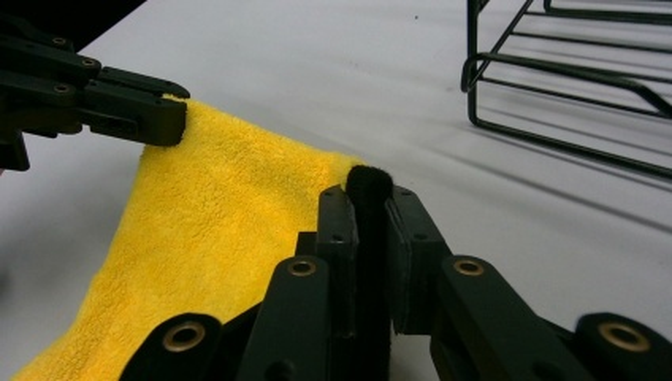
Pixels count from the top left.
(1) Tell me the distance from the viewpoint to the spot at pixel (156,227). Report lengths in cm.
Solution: 16.5 cm
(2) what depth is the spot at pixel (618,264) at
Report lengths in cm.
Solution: 13.4 cm
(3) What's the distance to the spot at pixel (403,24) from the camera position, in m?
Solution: 0.262 m
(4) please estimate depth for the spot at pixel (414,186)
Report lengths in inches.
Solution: 7.1 in
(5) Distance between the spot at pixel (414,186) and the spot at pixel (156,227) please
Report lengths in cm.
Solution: 13.0 cm
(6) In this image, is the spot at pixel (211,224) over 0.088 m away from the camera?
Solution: yes
